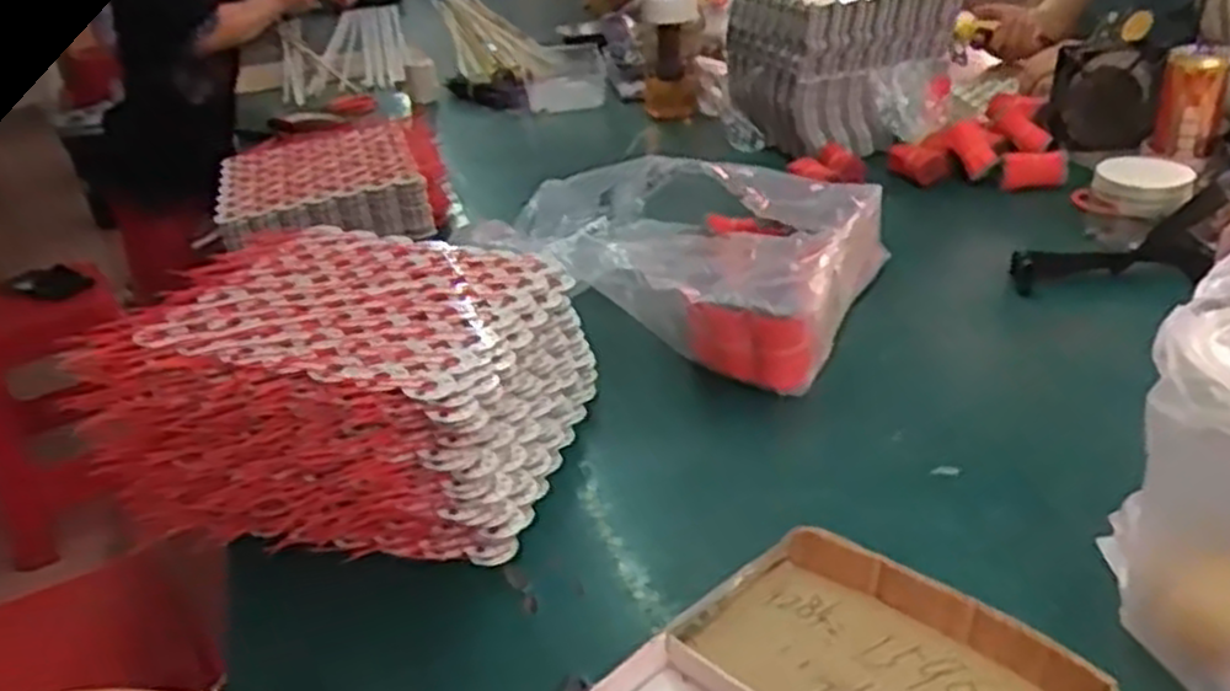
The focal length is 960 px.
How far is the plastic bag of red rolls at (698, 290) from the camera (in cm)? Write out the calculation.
Endpoints: (467, 225), (801, 395)
Physical size ~ 35.2 cm
Size in pixels = sqrt((801 - 467)**2 + (395 - 225)**2) = 375 px
Distance from the camera = focal length * physical size / size in pixels = 960 * 35.2 / 375 = 90.1 cm
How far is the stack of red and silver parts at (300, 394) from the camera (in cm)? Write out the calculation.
Endpoints: (64, 363), (586, 411)
Physical size ~ 37.6 cm
Size in pixels = sqrt((586 - 64)**2 + (411 - 363)**2) = 524 px
Distance from the camera = focal length * physical size / size in pixels = 960 * 37.6 / 524 = 68.9 cm
